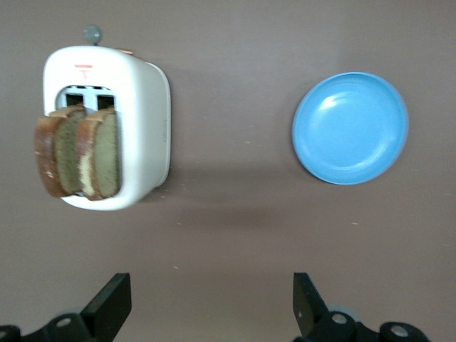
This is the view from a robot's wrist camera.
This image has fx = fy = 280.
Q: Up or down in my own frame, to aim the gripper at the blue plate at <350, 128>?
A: Up.
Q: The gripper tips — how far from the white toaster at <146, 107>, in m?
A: 0.291 metres.
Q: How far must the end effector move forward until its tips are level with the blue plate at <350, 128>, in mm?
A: 352 millimetres.
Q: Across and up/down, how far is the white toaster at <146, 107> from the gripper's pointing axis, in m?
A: Left by 0.107 metres; up by 0.136 metres.
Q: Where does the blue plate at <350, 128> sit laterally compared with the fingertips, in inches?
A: Right by 9.1 inches.
